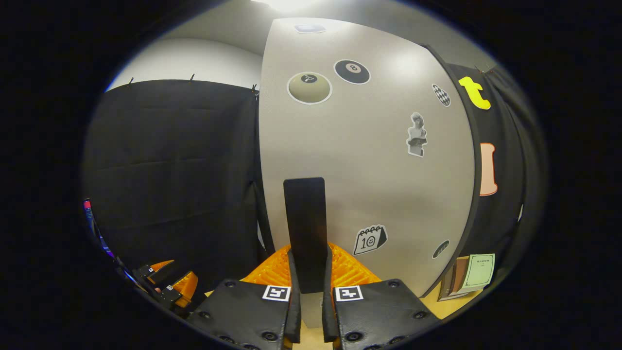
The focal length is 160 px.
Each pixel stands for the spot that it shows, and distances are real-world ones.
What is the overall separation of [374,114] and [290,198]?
0.150 meters

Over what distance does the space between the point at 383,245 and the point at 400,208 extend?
0.198 feet

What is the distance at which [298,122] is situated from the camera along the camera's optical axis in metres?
0.161

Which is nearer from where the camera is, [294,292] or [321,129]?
[294,292]

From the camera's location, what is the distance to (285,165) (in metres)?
0.159

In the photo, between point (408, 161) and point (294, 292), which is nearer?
point (294, 292)

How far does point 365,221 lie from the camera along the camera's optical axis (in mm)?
170

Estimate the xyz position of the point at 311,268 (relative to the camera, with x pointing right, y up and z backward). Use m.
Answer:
(0.000, -0.093, -0.119)

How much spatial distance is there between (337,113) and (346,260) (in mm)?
170

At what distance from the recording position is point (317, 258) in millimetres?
121

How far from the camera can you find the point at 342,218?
0.553ft

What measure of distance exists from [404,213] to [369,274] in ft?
0.397

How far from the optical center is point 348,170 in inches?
6.47

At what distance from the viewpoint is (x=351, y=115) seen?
6.39 inches

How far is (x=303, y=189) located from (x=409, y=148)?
15.2 cm

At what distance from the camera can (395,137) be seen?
16.9 cm

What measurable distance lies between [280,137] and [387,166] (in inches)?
5.08

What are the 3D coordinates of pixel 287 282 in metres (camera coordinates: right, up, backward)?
(-0.016, -0.079, -0.080)

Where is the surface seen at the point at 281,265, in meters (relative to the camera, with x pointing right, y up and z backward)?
(-0.024, -0.079, -0.104)

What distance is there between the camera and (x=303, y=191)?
0.388 feet
